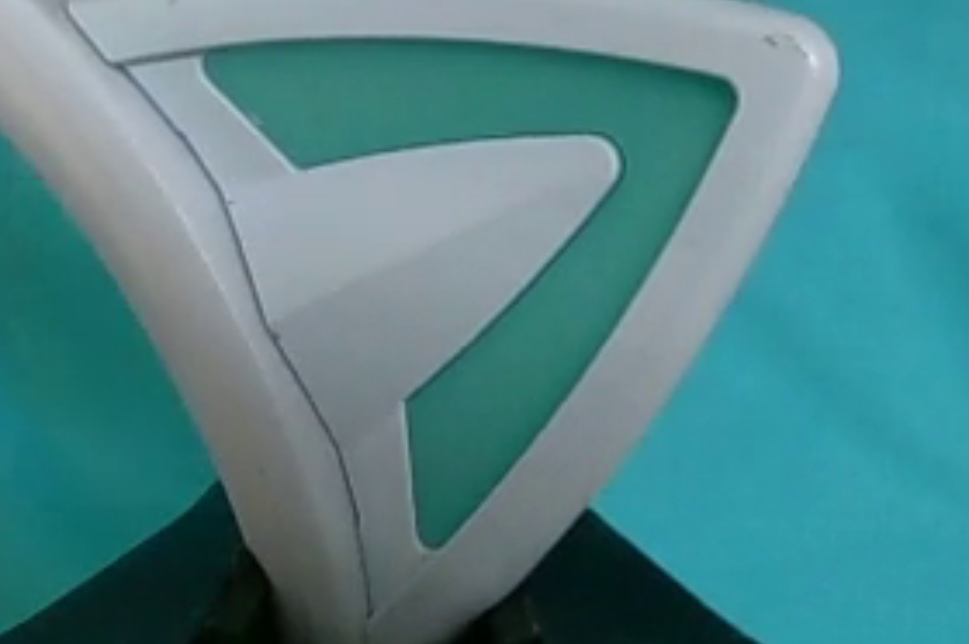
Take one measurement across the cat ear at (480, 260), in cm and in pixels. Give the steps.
Physical span ≈ 3.8 cm
Edge pixels: (270, 330), (809, 151)
Span in pixels = √((809 − 270)² + (330 − 151)²) = 568 px
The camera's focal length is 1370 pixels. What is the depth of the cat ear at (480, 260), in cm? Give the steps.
Depth = focal length × physical span / span in pixels = 1370 × 3.8 / 568 = 9.2 cm
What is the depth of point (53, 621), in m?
0.087
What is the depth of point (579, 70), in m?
0.091
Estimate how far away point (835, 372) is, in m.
0.208
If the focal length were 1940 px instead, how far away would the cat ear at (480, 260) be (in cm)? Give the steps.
Depth = focal length × physical span / span in pixels = 1940 × 3.8 / 568 = 13.0 cm
